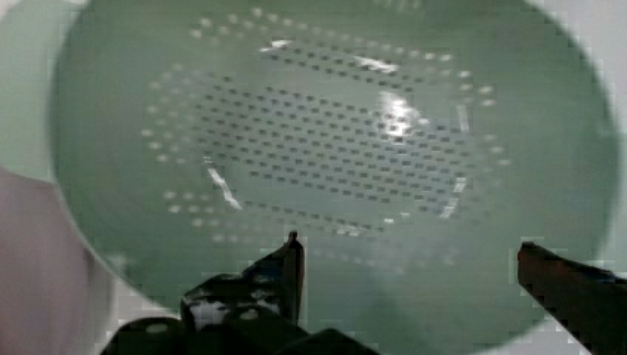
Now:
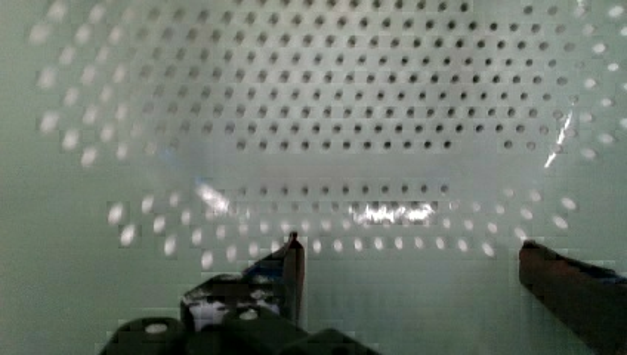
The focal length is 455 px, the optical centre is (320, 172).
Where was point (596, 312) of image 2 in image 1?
on the gripper
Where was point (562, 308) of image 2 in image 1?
on the gripper
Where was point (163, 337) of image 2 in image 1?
on the gripper
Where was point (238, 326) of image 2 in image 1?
on the gripper
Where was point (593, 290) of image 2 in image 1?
on the gripper
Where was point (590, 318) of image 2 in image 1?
on the gripper
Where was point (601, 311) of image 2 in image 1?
on the gripper
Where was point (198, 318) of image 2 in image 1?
on the gripper
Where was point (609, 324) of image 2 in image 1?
on the gripper
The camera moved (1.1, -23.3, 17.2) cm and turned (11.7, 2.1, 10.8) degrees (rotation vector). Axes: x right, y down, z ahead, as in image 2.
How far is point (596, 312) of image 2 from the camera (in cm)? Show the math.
Match in image 1: it moves with the camera, so can't triangulate
Depth ≈ 12.6 cm
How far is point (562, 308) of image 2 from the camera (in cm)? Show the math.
Match in image 1: it moves with the camera, so can't triangulate
Depth ≈ 14.4 cm
